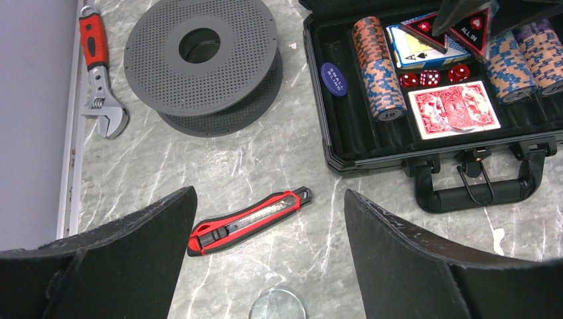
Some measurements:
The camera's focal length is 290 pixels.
depth to the red-black utility knife at (218, 232)	33.4 cm
the triangular marker at (417, 26) left/right from fingers	18.2 cm to the right
sensor-to-triangular marker at (417, 26) distance	37.2 cm
sideways move to the red-black utility knife at (218, 232)	6.8 cm to the left
